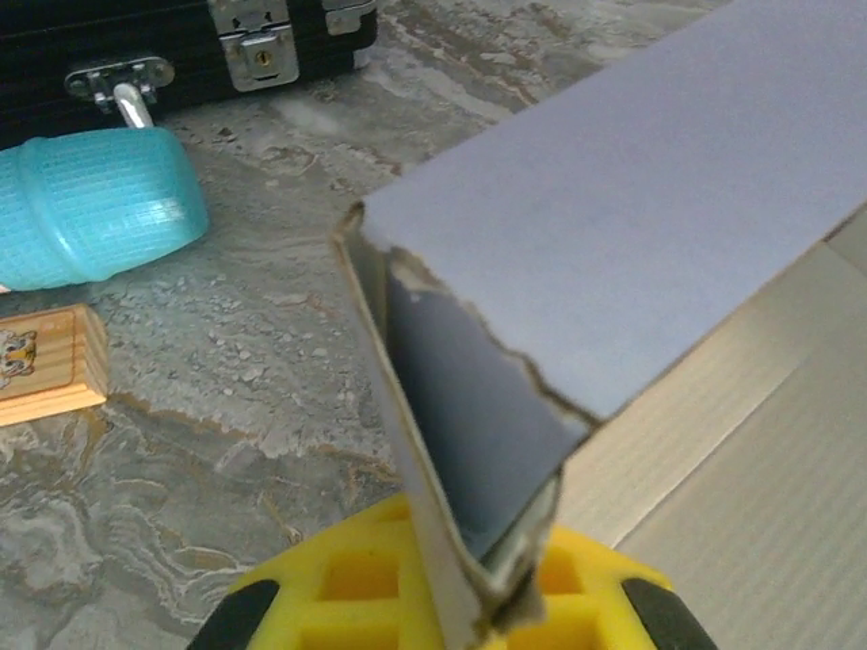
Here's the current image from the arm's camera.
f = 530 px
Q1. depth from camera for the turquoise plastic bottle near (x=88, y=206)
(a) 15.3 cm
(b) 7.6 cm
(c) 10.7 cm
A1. (a)

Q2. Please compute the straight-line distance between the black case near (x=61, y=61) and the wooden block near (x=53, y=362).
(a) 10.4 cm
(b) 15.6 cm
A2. (a)

